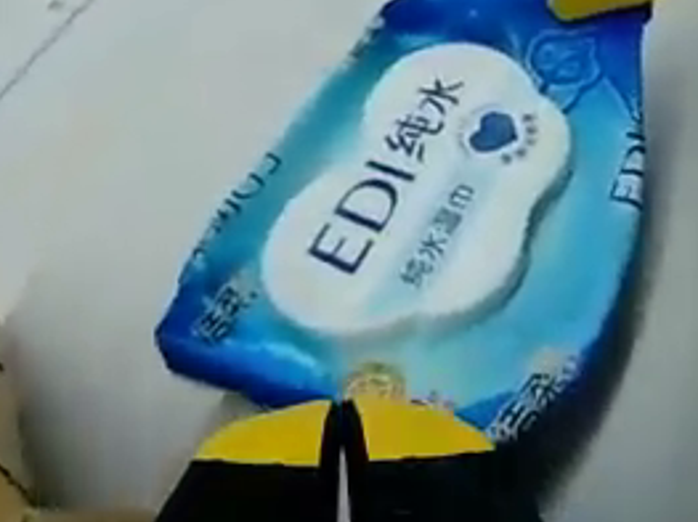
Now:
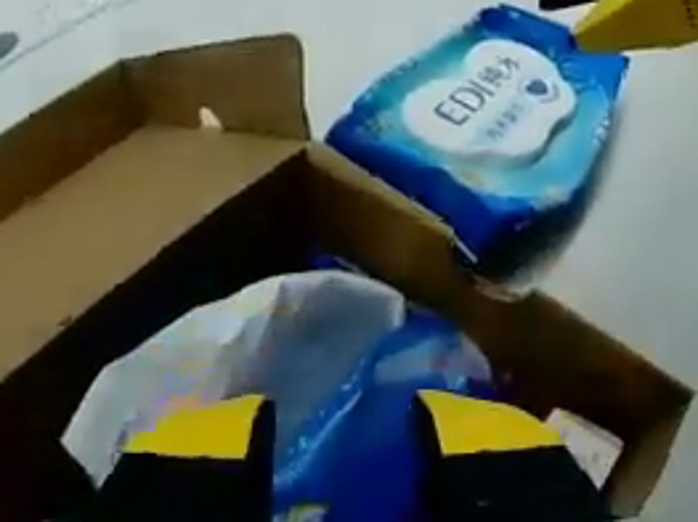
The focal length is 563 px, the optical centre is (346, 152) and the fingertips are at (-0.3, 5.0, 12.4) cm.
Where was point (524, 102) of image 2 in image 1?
[472, 173]
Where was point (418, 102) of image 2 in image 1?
[285, 239]
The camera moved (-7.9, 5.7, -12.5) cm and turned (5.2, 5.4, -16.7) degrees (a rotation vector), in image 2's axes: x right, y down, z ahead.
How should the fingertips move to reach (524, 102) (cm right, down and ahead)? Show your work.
Same point in image 1: (472, 173)
Lens distortion: small
Corrected for the turn = (472, 173) rotated by (-5.2, -5.4, 16.7) degrees = (400, 251)
Shift in y = 251 − 102 = 149 px
Pixels from centre = 251 − 152 = 99 px
Depth = (focal length × move down − pixels from centre × move ahead) ÷ shift = (563 × 5.7 − 99 × (-12.5)) ÷ 149 = (3209.1 − (-1237.5)) ÷ 149 = 4446.6 ÷ 149 = 29.8 cm
Right of the camera ≈ 9.8 cm
Down from the camera ≈ -2.8 cm
Offset = (right, down, depth) − fingertips = (9.8, -2.8, 29.8) − (-0.3, 5.0, 12.4) = (10.1, -7.8, 17.4) cm
If I closed now, would that point be between the fingertips? no
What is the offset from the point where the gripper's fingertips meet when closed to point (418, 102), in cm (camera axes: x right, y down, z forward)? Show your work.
Same point in image 1: (285, 239)
Lens distortion: small
Corrected for the turn = (285, 239) rotated by (-5.2, -5.4, 16.7) degrees = (199, 263)
Shift in x = 199 − 418 = -219 px
Pixels from centre = 199 − 346 = -147 px
Depth = (focal length × move right − pixels from centre × move ahead) ÷ shift = (563 × (-7.9) − (-147) × (-12.5)) ÷ (-219) = (-4447.7 − 1837.5) ÷ (-219) = -6285.2 ÷ (-219) = 28.7 cm
Right of the camera = (x − centre x) × depth ÷ focal length = (418 − 346) × 28.7 ÷ 563 = 3.7 cm
Down from the camera = (y − centre y) × depth ÷ focal length = (102 − 152) × 28.7 ÷ 563 = -2.5 cm
Offset = (right, down, depth) − fingertips = (3.7, -2.5, 28.7) − (-0.3, 5.0, 12.4) = (4.0, -7.5, 16.3) cm
If I closed now, would that point be between the fingertips? no
